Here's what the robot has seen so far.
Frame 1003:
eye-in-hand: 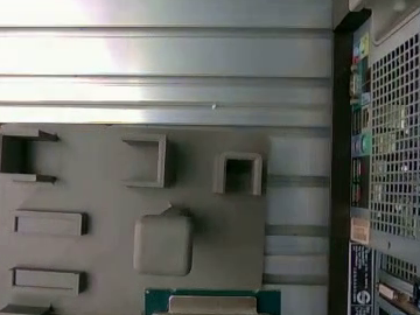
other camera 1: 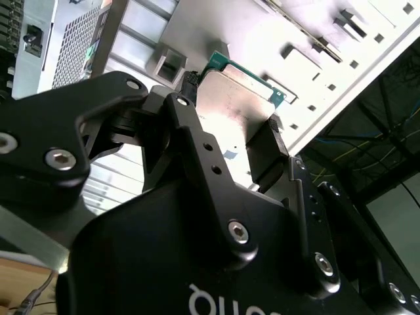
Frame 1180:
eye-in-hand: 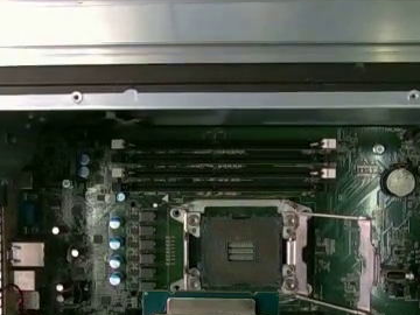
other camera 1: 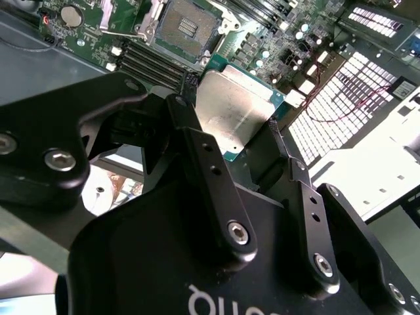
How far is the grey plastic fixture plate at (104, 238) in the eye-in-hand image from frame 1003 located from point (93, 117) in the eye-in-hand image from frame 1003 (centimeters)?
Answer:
Straight line: 9.9 cm.
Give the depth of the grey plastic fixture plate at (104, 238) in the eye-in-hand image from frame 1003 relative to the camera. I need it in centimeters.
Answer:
36.3 cm from the camera.
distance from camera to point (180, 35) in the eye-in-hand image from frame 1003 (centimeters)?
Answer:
I'd say 38.0 cm.
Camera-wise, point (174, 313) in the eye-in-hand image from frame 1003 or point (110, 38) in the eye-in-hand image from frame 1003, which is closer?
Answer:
It's point (174, 313) in the eye-in-hand image from frame 1003.
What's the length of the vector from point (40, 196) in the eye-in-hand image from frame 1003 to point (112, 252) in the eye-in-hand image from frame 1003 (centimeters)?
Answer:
About 7.4 cm, straight-line.
